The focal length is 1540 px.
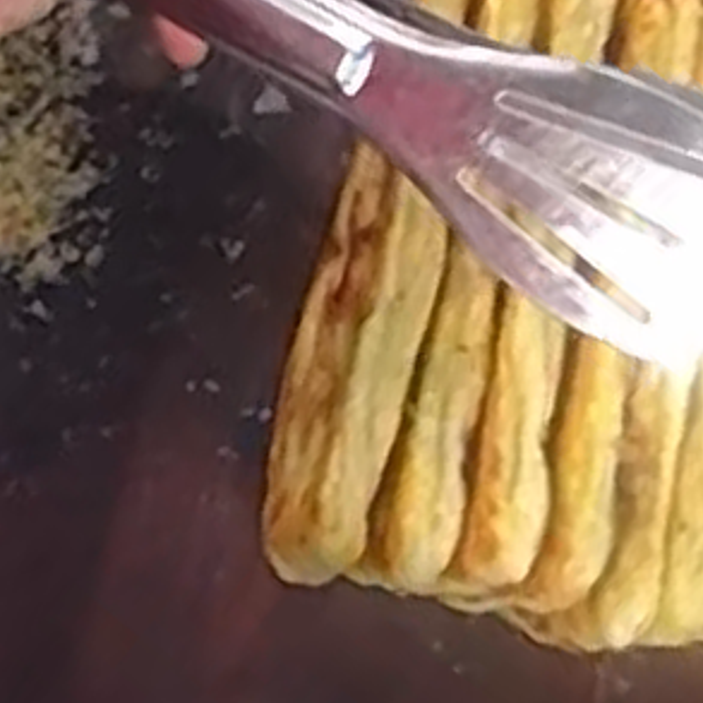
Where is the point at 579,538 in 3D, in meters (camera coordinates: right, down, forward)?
(0.055, 0.045, 0.371)

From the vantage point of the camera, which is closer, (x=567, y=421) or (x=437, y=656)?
(x=567, y=421)

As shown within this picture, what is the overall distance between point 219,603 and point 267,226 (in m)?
0.108

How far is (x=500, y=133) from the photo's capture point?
27.2 cm

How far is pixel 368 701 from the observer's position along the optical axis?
1.457 ft

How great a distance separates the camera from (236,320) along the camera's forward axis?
1.504ft

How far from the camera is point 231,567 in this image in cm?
44.9

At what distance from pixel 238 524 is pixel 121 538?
0.109ft

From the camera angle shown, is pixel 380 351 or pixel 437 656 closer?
pixel 380 351

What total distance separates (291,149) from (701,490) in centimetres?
17.1

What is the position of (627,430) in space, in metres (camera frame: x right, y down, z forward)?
(0.067, 0.019, 0.375)

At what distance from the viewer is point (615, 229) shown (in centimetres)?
26.6

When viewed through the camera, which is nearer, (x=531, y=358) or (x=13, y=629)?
(x=531, y=358)

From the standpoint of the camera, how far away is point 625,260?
0.875 feet

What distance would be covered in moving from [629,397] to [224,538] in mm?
133

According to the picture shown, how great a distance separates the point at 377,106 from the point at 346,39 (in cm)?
1.5

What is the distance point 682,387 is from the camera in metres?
0.371

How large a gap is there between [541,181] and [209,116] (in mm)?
216

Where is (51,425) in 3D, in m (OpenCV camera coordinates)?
(-0.085, 0.020, 0.457)

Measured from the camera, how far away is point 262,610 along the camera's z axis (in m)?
0.447

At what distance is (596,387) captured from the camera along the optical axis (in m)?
0.375
